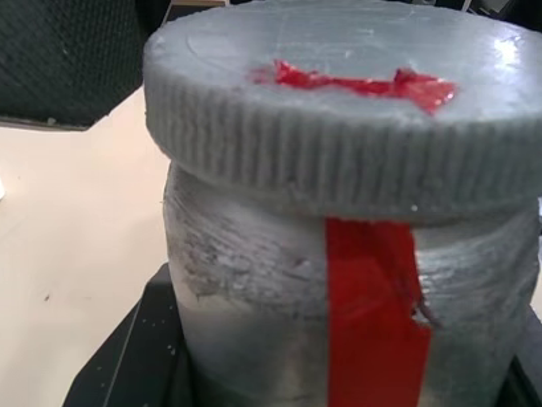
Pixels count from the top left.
Tell me how far it is between the jar at (296, 367) and pixel (445, 379). [centimetres] Digits only.

1.7

Give the depth of the jar at (296, 367) relative to the camera. [centimetres] Digits only.

5.6

Is pixel (104, 24) set back farther from the camera than pixel (285, 287)?

yes

what's the real distance pixel (449, 257) to pixel (200, 406)
[centimetres] Digits only.

3.7

Give the depth of pixel (200, 406) relative to the camera. [centimetres] Digits only.

6.7

how far pixel (496, 348) from pixel (285, 287)
[centimetres] Digits only.

2.5

